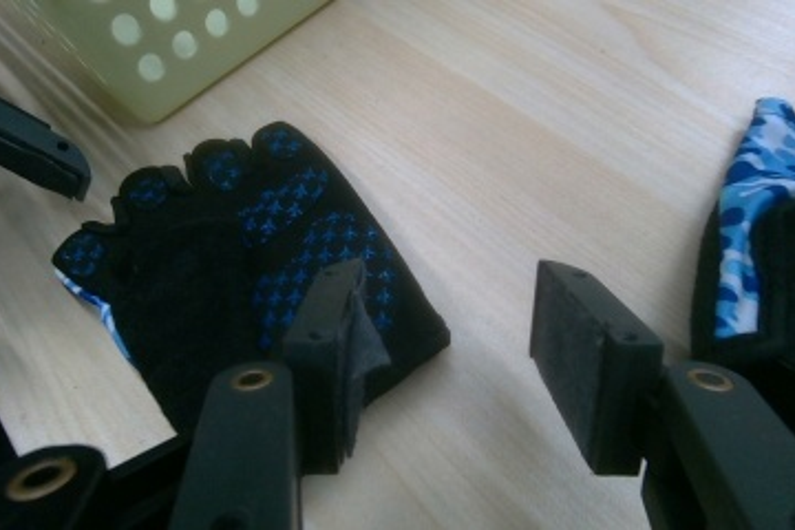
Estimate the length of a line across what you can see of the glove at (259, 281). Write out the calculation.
True size: about 7.9 cm
Edge pixels: (141, 372), (362, 203)
Size in pixels = sqrt((362 - 141)^2 + (372 - 203)^2) = 278 px
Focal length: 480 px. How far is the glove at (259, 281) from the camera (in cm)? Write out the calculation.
Depth = focal length * true size / size in pixels = 480 * 7.9 / 278 = 13.6 cm
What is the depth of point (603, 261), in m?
0.15
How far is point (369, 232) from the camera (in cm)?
14.1
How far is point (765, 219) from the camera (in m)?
0.13
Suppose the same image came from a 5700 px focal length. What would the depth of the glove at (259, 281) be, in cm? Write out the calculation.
Depth = focal length * true size / size in pixels = 5700 * 7.9 / 278 = 162.0 cm
